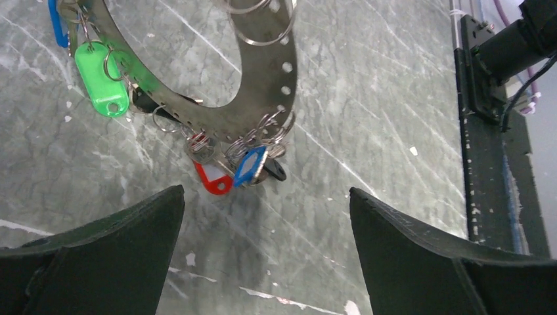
Of the two objects the red tag at (x=215, y=180) and the green-tagged key at (x=107, y=91), which is at the smaller distance from the gripper's fingertips?
=> the red tag
Which way along the image's horizontal axis does the blue tag at (x=250, y=167) need to go to meet the green-tagged key at (x=107, y=91)? Reply with left or right.
=> left
For the blue tag at (x=250, y=167) to reach the green-tagged key at (x=107, y=91), which vertical direction in the image does it need to move?
=> up
